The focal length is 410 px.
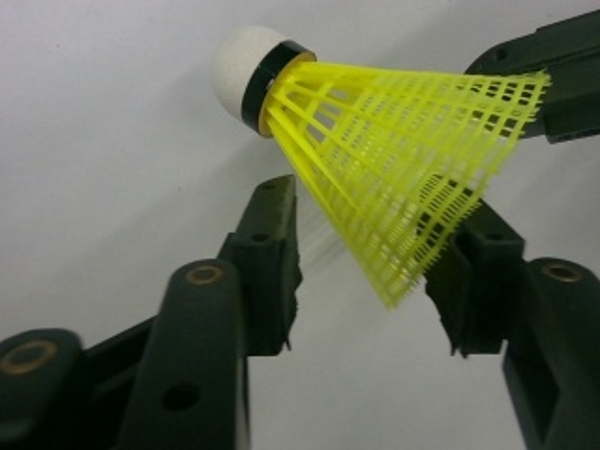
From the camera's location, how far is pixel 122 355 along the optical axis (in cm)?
7.0

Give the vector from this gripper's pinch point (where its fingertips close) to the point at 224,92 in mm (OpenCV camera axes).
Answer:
(-38, -37, 0)

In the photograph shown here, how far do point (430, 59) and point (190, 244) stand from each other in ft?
0.41

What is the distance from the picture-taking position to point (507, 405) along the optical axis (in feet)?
0.54

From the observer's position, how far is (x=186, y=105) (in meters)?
0.16

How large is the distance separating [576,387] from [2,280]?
0.17 meters

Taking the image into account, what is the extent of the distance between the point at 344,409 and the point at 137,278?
0.302 feet

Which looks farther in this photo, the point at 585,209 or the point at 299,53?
the point at 585,209

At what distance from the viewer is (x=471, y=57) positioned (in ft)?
0.56

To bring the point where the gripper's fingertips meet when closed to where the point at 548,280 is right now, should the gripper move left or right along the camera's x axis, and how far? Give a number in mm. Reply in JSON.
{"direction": "right", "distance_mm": 25}

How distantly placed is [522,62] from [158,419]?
0.11m

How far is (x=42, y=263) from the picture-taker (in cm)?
14.8

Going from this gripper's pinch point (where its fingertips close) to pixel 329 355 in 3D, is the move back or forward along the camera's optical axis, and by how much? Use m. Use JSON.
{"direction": "forward", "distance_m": 0.047}

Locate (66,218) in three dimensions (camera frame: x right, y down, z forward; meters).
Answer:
(-0.082, -0.002, 0.149)

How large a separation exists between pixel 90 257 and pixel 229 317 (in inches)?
4.10

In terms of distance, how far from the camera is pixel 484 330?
78mm

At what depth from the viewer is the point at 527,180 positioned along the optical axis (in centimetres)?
17.1

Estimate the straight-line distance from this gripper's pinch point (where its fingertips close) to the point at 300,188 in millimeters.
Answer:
55

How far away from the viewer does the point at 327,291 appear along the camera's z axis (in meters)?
0.16

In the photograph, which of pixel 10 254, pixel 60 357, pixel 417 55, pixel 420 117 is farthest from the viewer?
pixel 417 55

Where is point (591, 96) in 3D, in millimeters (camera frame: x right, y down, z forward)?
(67, -29, 88)

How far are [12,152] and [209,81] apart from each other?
0.237 ft

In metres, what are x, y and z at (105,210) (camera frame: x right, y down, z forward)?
(-0.069, -0.005, 0.151)

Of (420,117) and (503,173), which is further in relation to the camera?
(503,173)

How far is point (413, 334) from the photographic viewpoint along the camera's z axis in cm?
16.2

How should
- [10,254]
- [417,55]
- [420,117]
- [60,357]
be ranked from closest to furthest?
[60,357]
[420,117]
[10,254]
[417,55]
